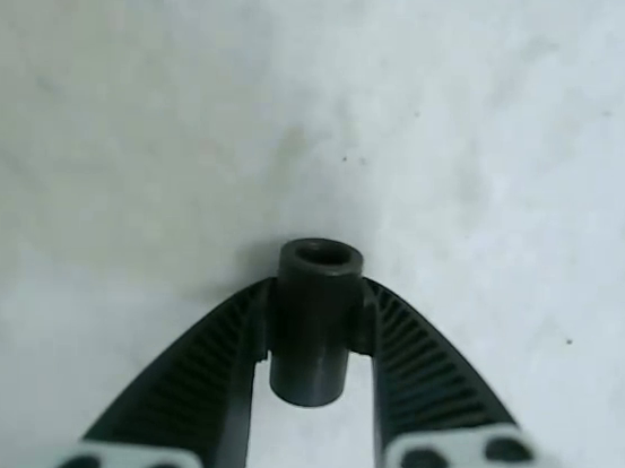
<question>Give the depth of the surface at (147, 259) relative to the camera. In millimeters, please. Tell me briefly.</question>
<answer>Relative to the camera, the surface at (147, 259) sits at a depth of 142 mm.</answer>
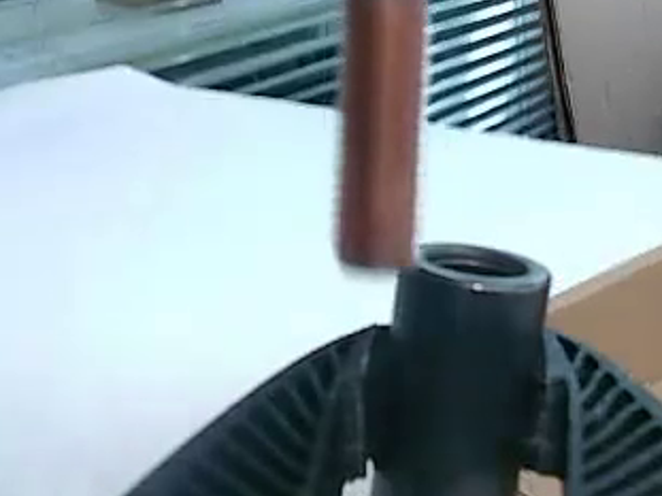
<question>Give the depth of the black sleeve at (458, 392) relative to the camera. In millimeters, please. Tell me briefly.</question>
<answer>Relative to the camera, the black sleeve at (458, 392) sits at a depth of 117 mm.</answer>
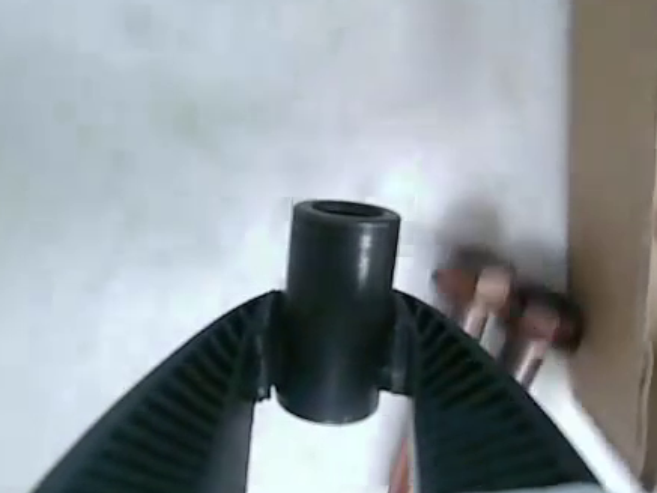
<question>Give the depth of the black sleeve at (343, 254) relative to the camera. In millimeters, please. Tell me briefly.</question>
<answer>Relative to the camera, the black sleeve at (343, 254) sits at a depth of 113 mm.</answer>
